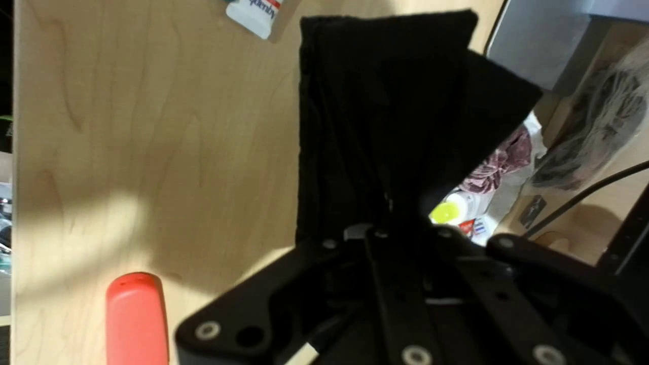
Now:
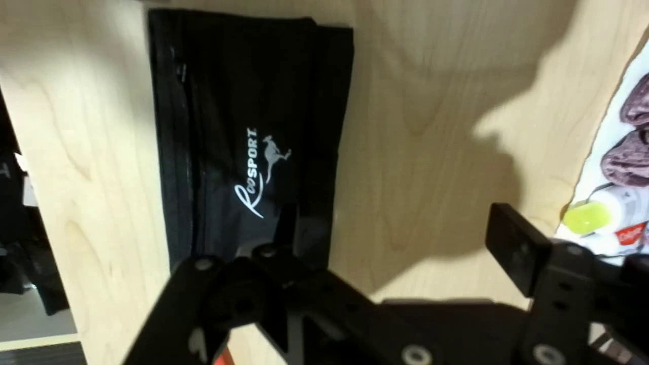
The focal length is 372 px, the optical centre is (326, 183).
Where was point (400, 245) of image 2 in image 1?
hidden
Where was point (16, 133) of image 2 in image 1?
[16, 71]
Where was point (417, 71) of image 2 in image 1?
hidden
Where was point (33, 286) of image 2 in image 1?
out of view
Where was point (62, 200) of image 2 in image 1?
[43, 147]
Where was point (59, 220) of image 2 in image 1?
[33, 168]
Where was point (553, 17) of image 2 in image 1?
hidden
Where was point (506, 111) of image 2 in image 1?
hidden
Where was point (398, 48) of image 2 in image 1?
hidden
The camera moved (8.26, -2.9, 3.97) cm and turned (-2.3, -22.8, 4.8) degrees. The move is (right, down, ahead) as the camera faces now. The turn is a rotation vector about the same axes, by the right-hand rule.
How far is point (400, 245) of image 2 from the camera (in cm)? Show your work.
Same point in image 1: hidden, so can't triangulate
Estimated depth: about 28.8 cm
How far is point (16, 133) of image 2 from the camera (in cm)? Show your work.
Same point in image 1: (16, 71)
Lens distortion: small
Corrected for the turn = (16, 71) rotated by (2.3, 22.8, -4.8) degrees = (204, 95)
Parallax in x = 204 - 16 = 188 px
Pixels from centre = 204 - 326 = -122 px
Depth = (focal length * move right - pixels from centre * move ahead) / parallax = (372 * 8.26 - (-122) * 3.97) / 188 = (3072.72 - (-484.34)) / 188 = 3557.06 / 188 = 18.9 cm
